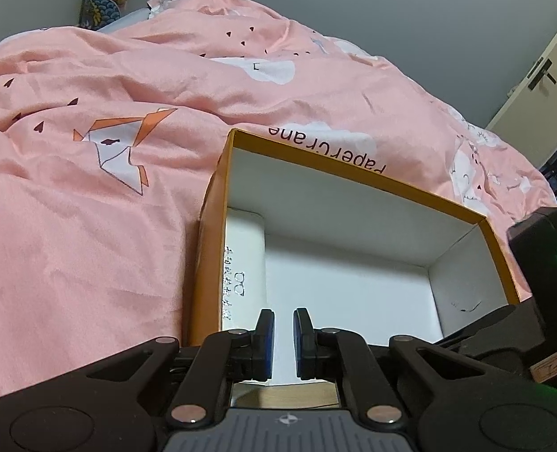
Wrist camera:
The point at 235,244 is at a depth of 0.29 m.
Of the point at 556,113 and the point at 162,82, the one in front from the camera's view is the point at 162,82.
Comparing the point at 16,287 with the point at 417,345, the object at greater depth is the point at 16,287.
